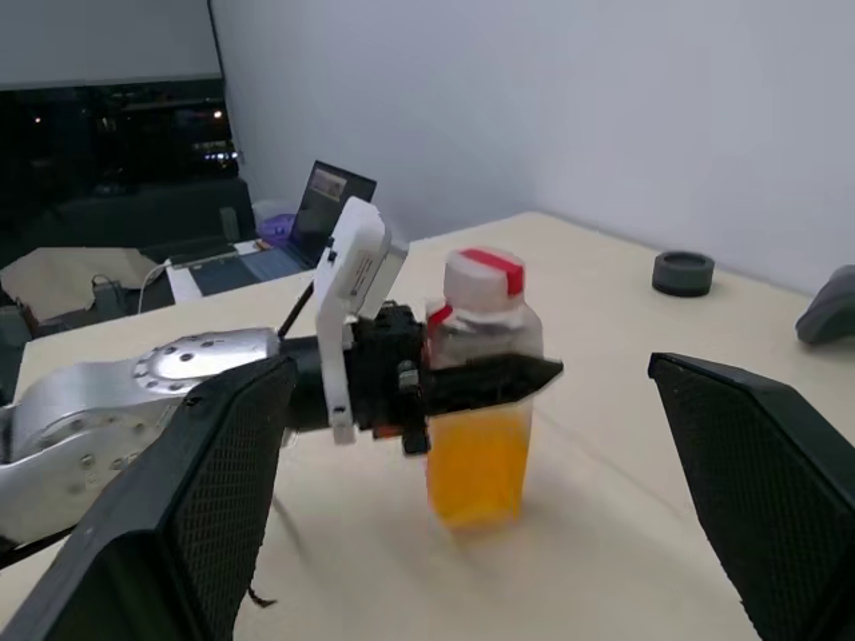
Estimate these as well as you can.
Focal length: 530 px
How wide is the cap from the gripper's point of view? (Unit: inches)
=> 1.5
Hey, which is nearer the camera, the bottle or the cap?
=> cap
